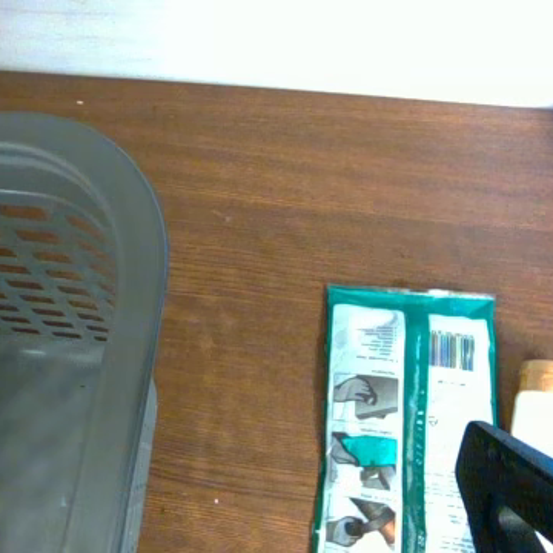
To be centred horizontally in the shot, must the barcode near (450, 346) move to the right or to the left?
=> left
fingertips to the right of the packet? True or false?
=> false
